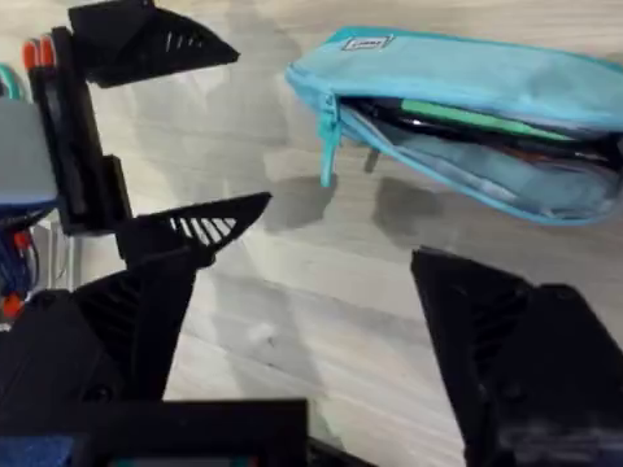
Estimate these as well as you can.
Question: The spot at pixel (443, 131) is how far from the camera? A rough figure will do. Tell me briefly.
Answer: Estimated at 30 centimeters.

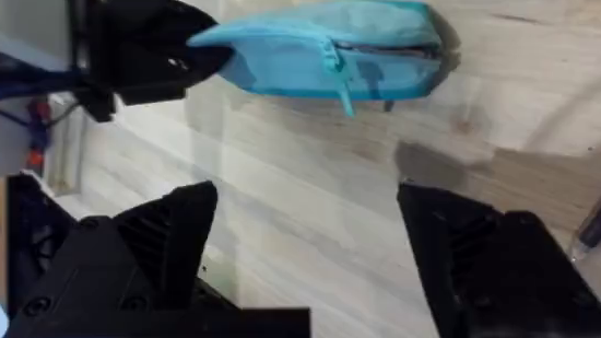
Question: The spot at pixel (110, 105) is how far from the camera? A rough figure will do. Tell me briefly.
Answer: Estimated at 33 centimeters.

